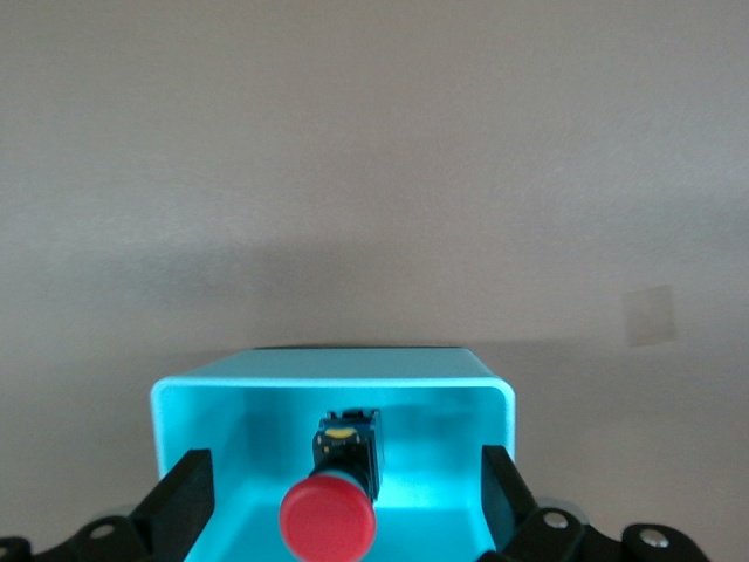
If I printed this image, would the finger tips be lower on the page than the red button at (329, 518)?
no
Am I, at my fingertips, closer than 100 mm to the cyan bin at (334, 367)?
yes
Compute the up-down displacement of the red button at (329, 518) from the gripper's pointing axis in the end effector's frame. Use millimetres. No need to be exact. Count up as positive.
-27
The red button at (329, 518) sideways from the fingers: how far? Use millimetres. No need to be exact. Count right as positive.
-8
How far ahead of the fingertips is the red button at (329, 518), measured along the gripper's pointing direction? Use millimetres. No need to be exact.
5
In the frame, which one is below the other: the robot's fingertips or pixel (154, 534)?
pixel (154, 534)
